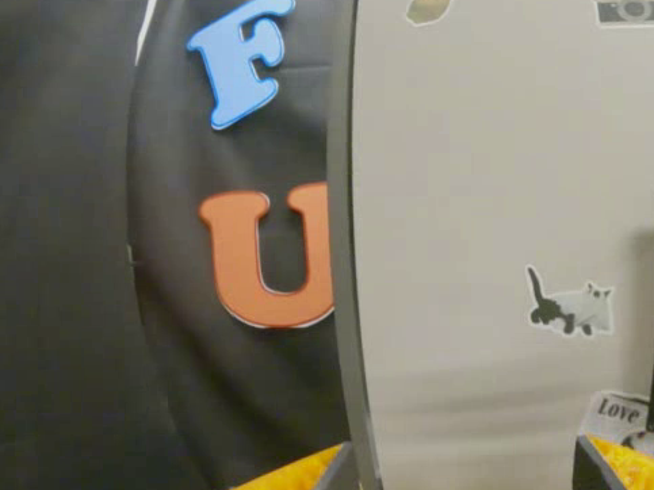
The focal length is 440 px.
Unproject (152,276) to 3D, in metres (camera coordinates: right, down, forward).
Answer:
(-0.446, 0.083, 1.025)

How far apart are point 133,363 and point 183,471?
353 mm

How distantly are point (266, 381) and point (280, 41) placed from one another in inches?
36.60

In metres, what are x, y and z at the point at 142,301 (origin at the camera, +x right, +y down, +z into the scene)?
(-0.463, 0.145, 0.991)

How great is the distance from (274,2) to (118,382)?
1.071 m

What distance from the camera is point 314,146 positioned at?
96.7cm

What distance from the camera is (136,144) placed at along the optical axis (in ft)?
3.236

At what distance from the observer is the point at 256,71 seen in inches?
38.38

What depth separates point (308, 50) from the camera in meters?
0.950

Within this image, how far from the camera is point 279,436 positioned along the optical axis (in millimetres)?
1035

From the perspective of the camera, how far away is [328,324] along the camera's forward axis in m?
0.985

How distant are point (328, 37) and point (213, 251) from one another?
62.9 centimetres

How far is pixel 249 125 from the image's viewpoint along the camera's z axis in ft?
3.247

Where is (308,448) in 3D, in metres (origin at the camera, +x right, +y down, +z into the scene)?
(-0.086, 0.591, 1.022)

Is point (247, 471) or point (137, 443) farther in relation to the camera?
point (247, 471)

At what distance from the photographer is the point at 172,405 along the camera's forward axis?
1004 mm

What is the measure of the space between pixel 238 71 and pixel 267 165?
0.936 feet

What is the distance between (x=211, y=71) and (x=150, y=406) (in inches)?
35.87

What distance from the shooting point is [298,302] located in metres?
0.996
